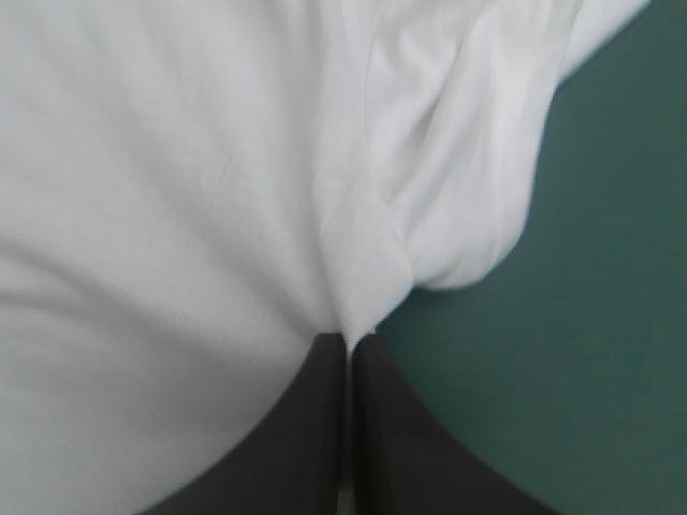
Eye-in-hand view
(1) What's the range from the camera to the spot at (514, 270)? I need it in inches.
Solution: ~8.4 inches
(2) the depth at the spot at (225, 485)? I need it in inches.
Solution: ~2.5 inches
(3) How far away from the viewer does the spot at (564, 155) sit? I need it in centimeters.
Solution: ~22.1 centimeters
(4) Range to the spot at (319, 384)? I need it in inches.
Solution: ~3.7 inches
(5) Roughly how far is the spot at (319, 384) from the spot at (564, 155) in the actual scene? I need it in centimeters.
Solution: ~17.0 centimeters
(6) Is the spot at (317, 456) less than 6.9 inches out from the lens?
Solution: Yes
